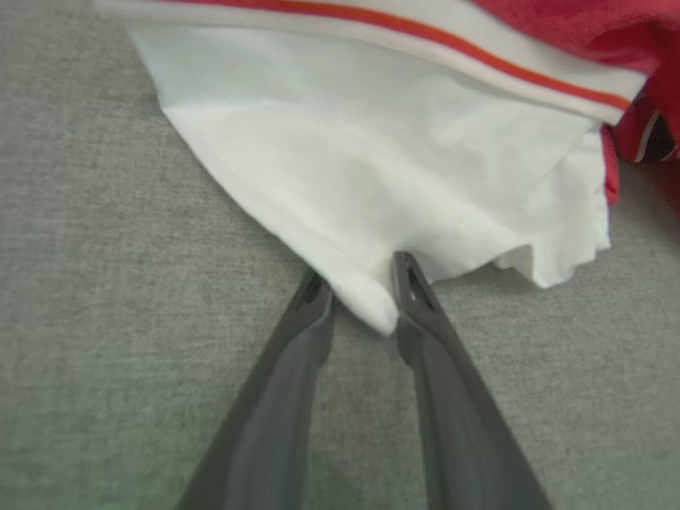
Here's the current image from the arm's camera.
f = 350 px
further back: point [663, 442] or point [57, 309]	Point [663, 442]
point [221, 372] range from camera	8.3 centimeters
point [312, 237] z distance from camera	9.7 centimeters
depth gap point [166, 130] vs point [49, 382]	2.9 centimeters
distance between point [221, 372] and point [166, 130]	7.2 centimeters
